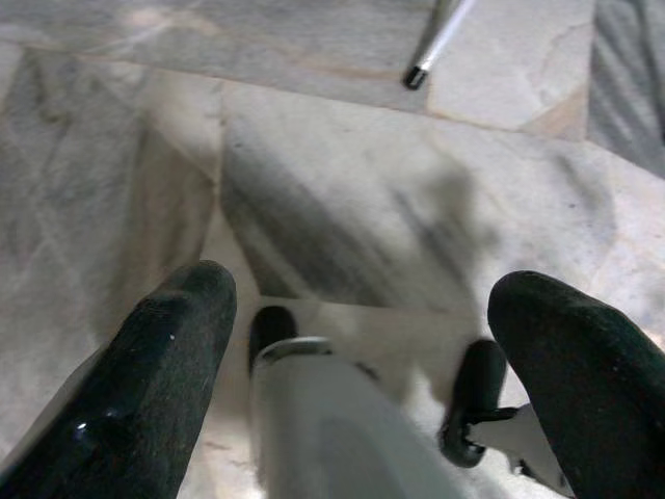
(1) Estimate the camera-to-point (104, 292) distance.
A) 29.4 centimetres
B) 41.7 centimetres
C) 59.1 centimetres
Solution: C
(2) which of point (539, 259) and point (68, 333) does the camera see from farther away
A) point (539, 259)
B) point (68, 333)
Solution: A
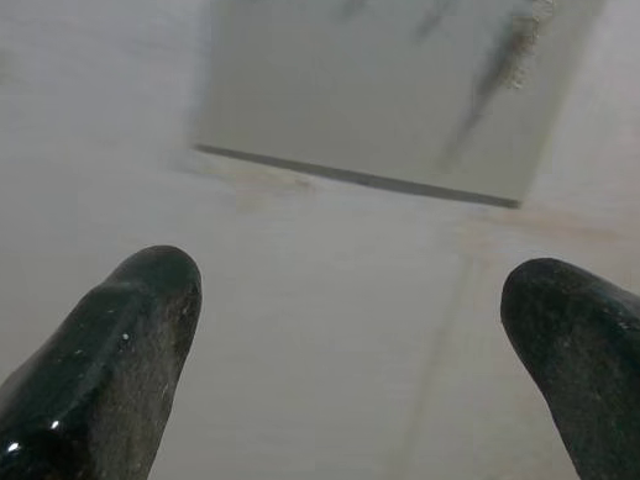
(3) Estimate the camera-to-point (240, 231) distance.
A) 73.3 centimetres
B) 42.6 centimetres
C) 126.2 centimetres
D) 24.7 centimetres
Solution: B
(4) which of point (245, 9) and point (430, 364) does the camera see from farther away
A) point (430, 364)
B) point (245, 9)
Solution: A
